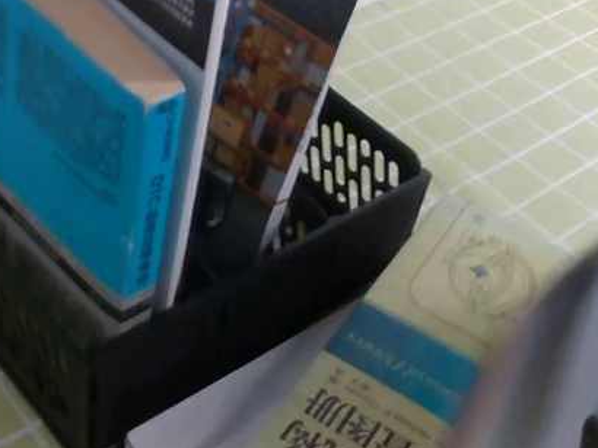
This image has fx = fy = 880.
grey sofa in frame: No
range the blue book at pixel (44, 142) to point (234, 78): 0.117 m
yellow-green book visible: Yes
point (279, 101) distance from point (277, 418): 0.162 m
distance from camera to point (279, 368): 0.500 m
